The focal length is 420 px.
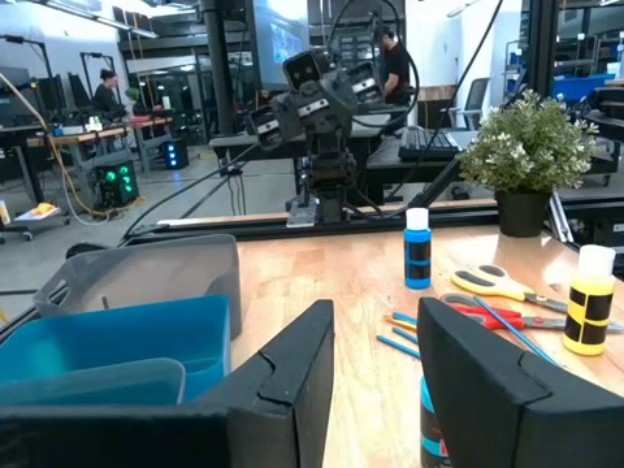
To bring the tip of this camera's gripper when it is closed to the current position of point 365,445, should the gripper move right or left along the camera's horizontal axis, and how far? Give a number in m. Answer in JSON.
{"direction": "right", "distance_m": 0.024}

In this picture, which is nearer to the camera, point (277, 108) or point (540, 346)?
point (540, 346)

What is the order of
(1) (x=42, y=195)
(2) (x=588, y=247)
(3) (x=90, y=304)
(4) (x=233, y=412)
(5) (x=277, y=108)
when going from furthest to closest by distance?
1. (1) (x=42, y=195)
2. (5) (x=277, y=108)
3. (3) (x=90, y=304)
4. (2) (x=588, y=247)
5. (4) (x=233, y=412)

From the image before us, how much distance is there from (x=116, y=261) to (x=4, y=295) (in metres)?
2.863

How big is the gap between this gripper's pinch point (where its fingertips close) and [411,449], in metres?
0.237

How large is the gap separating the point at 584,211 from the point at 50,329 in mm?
813

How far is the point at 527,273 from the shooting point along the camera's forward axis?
54.1 centimetres

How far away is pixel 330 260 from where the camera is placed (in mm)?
647

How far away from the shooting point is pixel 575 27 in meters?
4.488

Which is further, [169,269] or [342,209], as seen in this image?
[342,209]

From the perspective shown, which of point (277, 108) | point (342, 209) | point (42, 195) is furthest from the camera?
point (42, 195)

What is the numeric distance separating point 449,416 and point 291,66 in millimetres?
575

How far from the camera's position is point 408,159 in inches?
40.92

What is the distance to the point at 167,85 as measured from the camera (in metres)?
5.018

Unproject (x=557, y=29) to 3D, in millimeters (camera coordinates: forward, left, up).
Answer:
(646, -389, 325)

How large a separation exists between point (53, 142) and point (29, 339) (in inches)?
167.41

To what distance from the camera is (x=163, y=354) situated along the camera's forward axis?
0.411 meters

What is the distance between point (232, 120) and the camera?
3.819 feet

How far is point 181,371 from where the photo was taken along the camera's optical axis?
27.8 cm

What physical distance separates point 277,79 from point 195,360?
921 millimetres

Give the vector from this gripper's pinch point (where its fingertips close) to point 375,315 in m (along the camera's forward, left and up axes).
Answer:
(0.370, -0.057, -0.073)

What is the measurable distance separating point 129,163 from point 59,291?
460.3cm

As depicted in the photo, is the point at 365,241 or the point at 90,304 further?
the point at 365,241

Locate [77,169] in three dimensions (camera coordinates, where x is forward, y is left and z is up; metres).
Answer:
(4.286, 2.320, 0.637)

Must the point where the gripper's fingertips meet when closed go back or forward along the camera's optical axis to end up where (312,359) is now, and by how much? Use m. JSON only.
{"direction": "back", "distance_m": 0.036}

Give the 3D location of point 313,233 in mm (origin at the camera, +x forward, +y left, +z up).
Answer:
(761, -5, 1)

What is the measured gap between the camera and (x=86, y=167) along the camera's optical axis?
4.346m
